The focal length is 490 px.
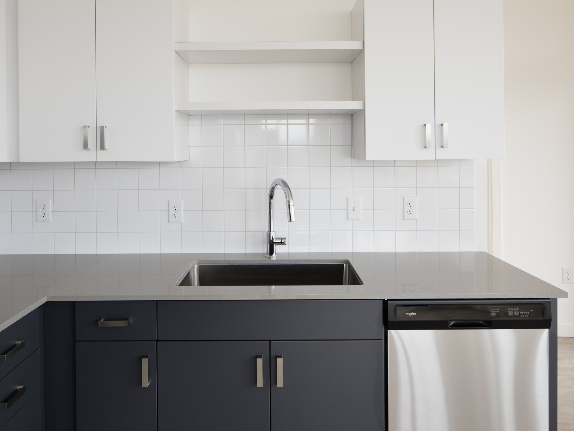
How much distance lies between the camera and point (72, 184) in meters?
2.42

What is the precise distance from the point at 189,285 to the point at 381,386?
89 centimetres

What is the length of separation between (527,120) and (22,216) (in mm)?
3196

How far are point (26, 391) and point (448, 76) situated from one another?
201cm

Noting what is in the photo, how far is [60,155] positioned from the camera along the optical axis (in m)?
2.06

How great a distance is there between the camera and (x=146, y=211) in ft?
8.03

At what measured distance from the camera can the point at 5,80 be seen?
203 centimetres

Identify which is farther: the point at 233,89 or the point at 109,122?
the point at 233,89

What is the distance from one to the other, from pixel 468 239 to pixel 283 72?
1250 millimetres

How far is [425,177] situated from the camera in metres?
2.47

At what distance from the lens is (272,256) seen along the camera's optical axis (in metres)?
2.32

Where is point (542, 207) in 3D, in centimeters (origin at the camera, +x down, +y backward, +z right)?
(-6, -341, 176)

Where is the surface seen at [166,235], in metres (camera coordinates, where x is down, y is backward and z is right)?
(0.10, -2.46, -0.61)

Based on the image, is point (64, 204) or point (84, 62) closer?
point (84, 62)

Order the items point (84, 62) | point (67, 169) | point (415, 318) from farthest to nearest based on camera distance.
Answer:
point (67, 169), point (84, 62), point (415, 318)

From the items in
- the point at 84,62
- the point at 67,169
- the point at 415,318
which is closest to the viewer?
the point at 415,318

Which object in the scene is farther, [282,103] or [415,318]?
[282,103]

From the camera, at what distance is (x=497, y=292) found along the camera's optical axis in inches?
67.3

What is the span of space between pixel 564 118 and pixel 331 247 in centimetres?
204

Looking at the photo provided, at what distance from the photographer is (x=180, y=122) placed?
2.17 meters

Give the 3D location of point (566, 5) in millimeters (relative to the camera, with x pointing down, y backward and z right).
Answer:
(-1394, -3286, 1854)

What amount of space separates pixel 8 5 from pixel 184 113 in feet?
2.77

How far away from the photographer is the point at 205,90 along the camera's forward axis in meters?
2.42
